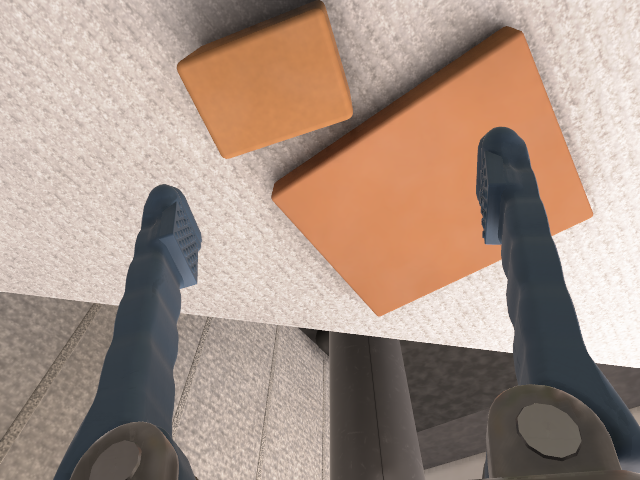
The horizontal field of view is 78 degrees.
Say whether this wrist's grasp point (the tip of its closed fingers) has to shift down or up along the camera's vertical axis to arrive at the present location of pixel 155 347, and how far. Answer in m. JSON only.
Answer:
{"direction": "down", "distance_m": 0.052}

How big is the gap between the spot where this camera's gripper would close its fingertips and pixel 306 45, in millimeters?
117

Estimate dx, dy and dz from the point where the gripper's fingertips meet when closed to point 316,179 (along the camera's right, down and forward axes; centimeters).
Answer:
(-0.7, -2.7, 15.2)

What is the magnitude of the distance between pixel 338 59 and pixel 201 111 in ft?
0.318

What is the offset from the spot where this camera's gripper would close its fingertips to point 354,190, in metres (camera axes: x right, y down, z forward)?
(0.025, -0.019, 0.157)

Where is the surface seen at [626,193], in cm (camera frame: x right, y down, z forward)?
(28.1, -4.3, 36.3)

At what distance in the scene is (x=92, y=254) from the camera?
1.360ft

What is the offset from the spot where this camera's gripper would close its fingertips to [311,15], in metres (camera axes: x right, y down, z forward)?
(-0.009, -0.109, 0.057)

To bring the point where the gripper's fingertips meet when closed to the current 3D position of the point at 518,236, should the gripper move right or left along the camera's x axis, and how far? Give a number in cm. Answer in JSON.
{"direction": "right", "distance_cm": 5.1}

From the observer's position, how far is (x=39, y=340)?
726 millimetres

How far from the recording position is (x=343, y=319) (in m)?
0.465

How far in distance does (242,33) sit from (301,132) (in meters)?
0.073

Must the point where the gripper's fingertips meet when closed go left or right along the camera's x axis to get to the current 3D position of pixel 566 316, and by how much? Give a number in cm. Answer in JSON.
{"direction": "right", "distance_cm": 4.9}

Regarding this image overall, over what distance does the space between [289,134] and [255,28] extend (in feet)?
0.227

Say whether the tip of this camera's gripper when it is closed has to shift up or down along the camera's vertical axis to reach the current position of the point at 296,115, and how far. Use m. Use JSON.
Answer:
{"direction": "up", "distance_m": 0.061}

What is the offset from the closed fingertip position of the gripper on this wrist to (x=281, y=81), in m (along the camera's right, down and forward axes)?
(-0.029, -0.079, 0.078)

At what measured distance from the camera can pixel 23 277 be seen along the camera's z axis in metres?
0.435

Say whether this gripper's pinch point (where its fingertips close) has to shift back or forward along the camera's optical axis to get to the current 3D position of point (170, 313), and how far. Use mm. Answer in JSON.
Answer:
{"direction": "back", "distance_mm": 44}

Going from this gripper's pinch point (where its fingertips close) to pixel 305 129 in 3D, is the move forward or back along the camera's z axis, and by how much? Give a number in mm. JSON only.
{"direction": "forward", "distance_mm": 97}

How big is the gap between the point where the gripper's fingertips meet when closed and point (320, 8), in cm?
12.9
